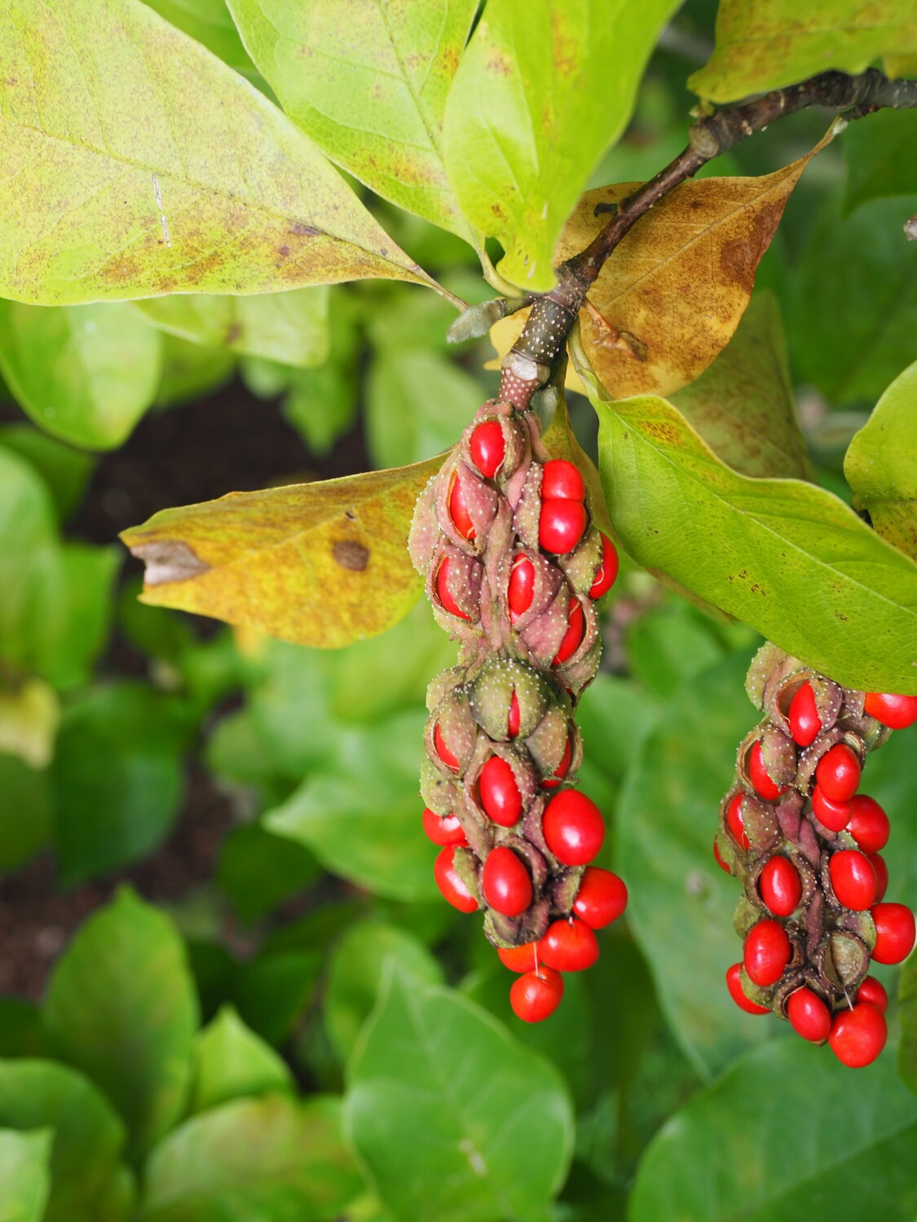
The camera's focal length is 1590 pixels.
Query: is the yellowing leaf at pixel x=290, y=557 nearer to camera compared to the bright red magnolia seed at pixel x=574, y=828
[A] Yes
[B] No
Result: B
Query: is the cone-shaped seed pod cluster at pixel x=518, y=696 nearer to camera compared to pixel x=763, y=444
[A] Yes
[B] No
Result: A
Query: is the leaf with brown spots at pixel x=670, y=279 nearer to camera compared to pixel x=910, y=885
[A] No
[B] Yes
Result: B
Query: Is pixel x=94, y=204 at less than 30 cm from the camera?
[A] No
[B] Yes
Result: B
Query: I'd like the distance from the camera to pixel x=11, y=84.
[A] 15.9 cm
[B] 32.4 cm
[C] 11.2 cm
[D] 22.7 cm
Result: D
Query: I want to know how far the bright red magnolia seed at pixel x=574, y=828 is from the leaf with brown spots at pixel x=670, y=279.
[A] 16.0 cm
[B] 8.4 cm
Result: B
